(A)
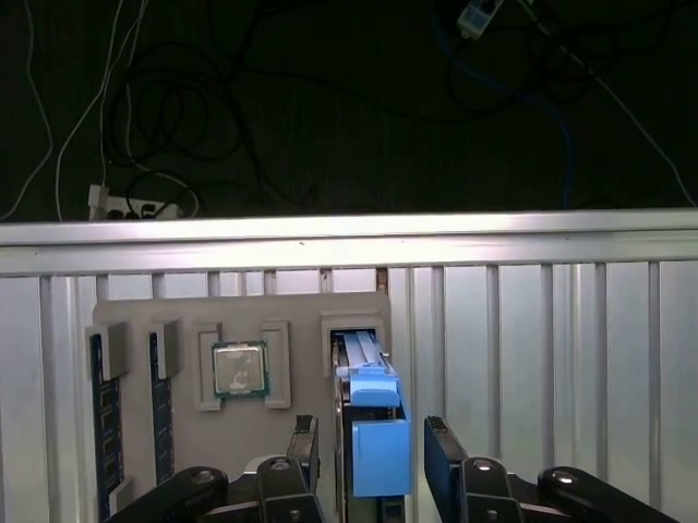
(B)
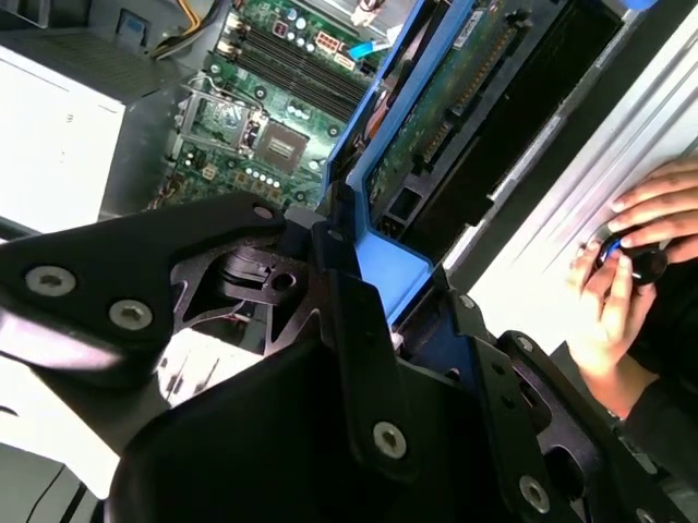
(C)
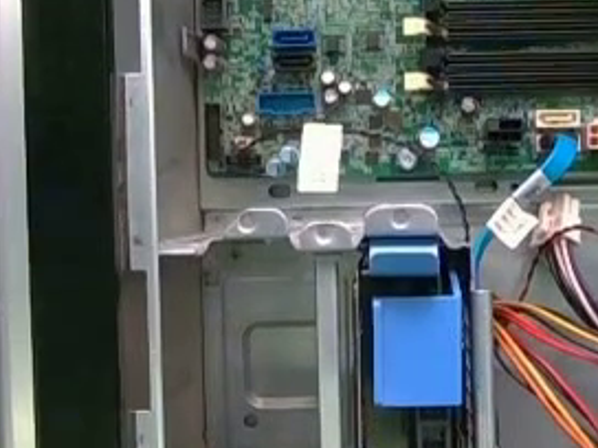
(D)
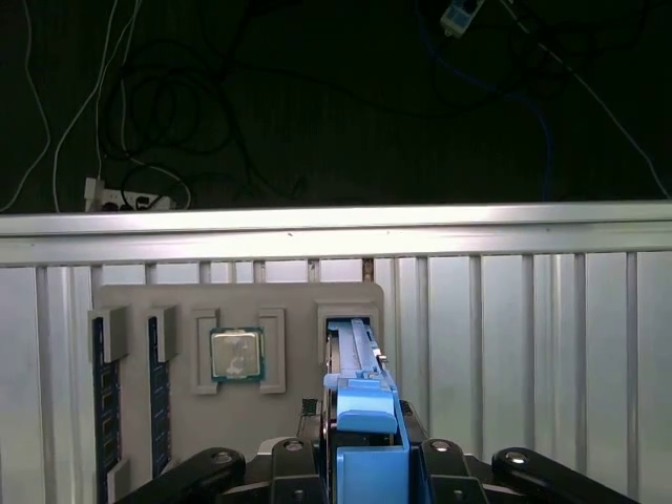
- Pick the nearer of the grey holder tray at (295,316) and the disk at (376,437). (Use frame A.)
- The disk
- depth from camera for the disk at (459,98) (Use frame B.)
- ~12.1 cm
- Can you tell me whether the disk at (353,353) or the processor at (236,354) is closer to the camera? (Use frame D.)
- The disk
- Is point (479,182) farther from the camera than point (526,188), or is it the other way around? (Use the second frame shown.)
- Point (526,188)
